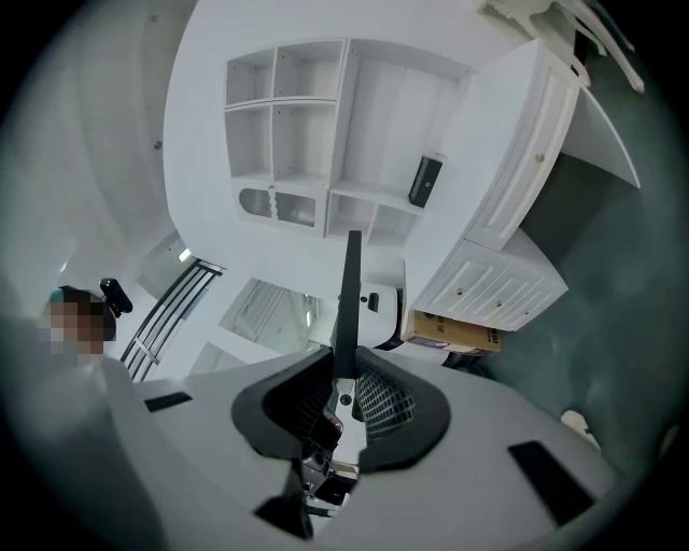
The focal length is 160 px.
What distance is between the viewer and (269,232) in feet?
4.492

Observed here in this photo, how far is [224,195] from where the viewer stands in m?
1.159

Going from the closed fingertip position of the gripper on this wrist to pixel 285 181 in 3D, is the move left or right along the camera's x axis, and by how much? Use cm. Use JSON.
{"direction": "left", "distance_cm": 30.7}

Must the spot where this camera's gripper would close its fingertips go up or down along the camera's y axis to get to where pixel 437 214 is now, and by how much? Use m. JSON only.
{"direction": "up", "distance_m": 0.289}

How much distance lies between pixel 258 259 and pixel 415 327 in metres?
1.677

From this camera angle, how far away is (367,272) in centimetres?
143.2

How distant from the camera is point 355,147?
765 mm

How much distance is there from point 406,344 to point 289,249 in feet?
4.086

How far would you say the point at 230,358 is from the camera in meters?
1.922

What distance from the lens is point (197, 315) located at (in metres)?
1.503

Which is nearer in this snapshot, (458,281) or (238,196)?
(458,281)

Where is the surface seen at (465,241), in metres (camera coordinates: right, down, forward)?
(0.354, -0.090, 0.412)

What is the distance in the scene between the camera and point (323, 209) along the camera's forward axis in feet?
2.680

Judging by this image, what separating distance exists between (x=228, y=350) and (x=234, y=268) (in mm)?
1126

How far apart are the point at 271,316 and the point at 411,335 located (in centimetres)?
316.6

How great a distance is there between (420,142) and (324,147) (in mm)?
520

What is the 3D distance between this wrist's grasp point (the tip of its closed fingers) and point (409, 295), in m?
0.665

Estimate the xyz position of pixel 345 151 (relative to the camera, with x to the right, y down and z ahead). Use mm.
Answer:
(-1, -663, 771)

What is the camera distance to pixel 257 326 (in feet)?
8.857

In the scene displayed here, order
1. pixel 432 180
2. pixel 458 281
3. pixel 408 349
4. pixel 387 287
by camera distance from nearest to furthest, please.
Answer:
pixel 458 281
pixel 432 180
pixel 408 349
pixel 387 287

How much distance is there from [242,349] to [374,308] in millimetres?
1372

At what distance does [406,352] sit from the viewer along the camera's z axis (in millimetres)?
967

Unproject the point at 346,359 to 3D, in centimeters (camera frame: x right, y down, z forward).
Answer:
(0.1, 5.6, 9.7)

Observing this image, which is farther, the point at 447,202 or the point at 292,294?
the point at 292,294

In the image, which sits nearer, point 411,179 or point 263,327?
point 411,179

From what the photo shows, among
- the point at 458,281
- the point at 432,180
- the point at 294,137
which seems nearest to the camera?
the point at 458,281

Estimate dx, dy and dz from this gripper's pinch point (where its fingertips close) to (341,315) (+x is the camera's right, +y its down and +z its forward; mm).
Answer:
(4, -20, 13)
